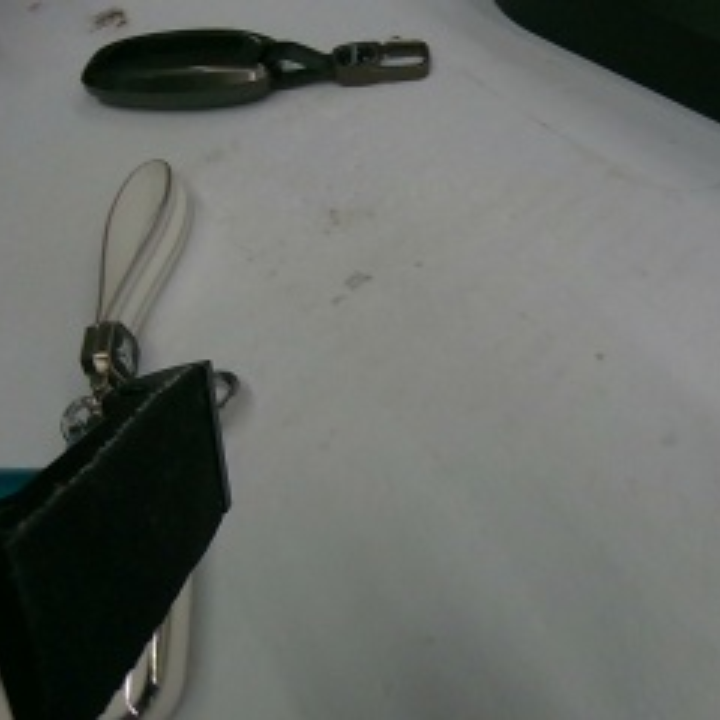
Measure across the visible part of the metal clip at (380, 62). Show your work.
Actual span ≈ 3.9 cm
Edge pixels: (335, 66), (428, 59)
Span in pixels = √((428 - 335)² + (66 - 59)²) = 93 px
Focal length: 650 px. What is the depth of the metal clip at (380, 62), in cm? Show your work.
Depth = focal length · actual span / span in pixels = 650 · 3.9 / 93 = 27.3 cm
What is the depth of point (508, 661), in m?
0.15
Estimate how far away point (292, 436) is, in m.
0.19
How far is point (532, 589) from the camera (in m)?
0.16
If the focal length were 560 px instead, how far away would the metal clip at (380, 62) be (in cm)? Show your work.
Depth = focal length · actual span / span in pixels = 560 · 3.9 / 93 = 23.5 cm
